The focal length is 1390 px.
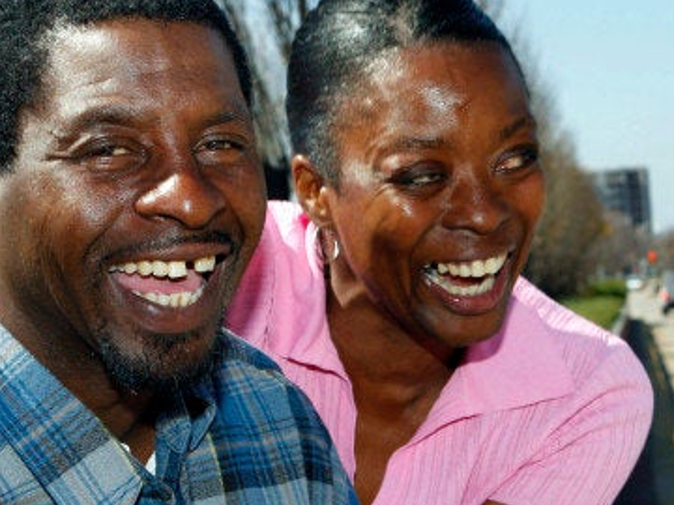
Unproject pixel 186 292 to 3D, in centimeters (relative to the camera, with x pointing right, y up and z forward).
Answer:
(-20, -5, 184)

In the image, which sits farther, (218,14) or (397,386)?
(397,386)

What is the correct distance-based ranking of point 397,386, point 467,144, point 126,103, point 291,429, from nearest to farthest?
point 126,103 < point 291,429 < point 467,144 < point 397,386

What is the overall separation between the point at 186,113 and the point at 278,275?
47.8 inches

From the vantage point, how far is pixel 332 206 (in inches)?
109

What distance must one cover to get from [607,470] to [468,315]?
43cm

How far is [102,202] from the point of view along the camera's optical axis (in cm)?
177

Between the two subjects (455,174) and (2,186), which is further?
(455,174)

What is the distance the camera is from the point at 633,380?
2.80 metres

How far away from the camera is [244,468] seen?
2.03 m

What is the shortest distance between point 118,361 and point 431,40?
1076 millimetres

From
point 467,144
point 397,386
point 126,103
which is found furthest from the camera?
point 397,386

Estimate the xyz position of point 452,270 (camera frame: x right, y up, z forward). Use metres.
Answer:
(0.21, -0.03, 2.61)

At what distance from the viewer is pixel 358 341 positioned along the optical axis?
9.68 ft

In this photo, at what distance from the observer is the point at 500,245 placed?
2.61 meters

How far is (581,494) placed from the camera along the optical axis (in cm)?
273

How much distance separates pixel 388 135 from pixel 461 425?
64 centimetres

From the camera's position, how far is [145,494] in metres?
1.84

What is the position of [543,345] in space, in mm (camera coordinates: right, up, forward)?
(428, -192, 2900)

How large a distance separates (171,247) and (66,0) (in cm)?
36

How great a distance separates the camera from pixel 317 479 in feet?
6.96

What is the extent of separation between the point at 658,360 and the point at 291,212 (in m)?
19.2

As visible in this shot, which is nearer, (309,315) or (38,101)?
(38,101)
